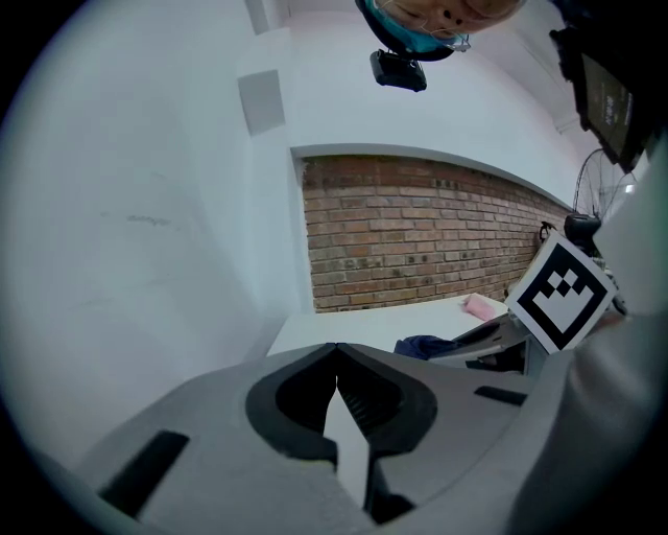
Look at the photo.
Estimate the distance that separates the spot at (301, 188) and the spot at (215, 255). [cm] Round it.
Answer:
51cm.
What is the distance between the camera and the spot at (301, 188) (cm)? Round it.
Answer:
68cm.
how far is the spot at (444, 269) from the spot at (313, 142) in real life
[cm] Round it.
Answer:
88cm.
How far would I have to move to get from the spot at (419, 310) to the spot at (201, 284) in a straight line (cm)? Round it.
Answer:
61cm.
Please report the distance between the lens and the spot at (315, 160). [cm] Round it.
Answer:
68cm.
